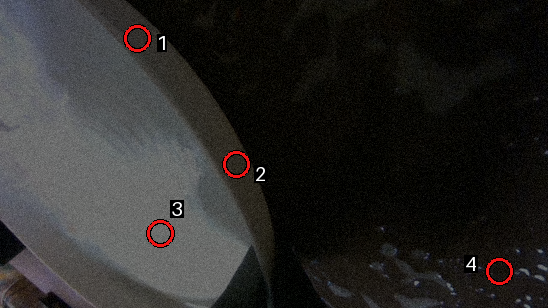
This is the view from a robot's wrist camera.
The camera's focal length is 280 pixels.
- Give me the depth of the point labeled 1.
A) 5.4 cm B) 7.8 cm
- B) 7.8 cm
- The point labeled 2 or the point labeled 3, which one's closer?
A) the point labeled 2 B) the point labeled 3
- A) the point labeled 2
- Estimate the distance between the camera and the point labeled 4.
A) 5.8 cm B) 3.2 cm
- A) 5.8 cm
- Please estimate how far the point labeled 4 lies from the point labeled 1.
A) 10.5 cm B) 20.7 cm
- A) 10.5 cm
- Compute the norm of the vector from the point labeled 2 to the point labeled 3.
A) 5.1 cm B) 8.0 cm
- B) 8.0 cm
